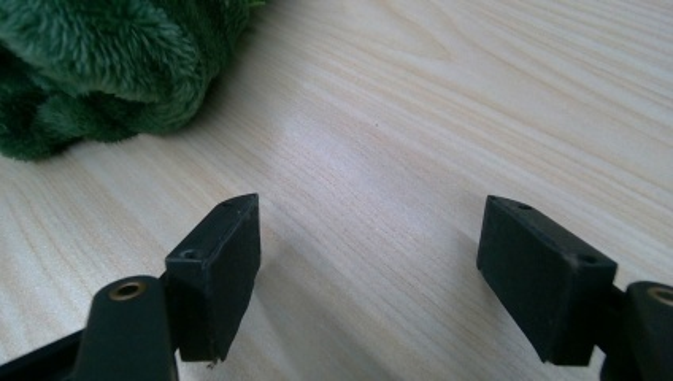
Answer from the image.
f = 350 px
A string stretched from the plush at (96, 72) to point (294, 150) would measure 6.5 cm.
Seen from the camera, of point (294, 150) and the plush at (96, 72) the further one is point (294, 150).
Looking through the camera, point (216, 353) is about 6.6 cm away.
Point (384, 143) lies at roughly 13.0 cm from the camera.
